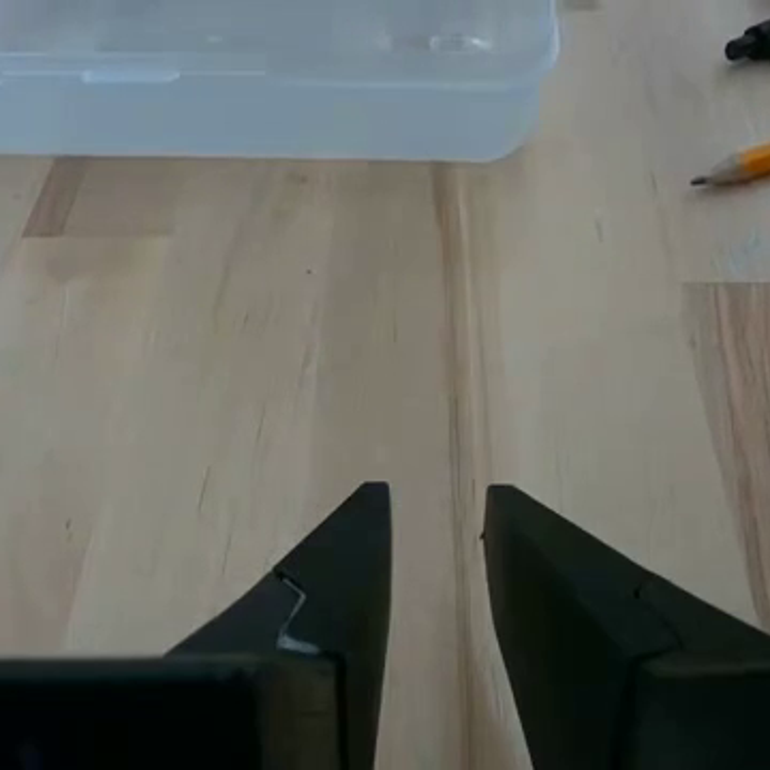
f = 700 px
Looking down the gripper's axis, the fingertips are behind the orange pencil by 11 cm.
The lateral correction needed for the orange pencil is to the right.
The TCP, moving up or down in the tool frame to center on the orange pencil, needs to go 5 cm up.
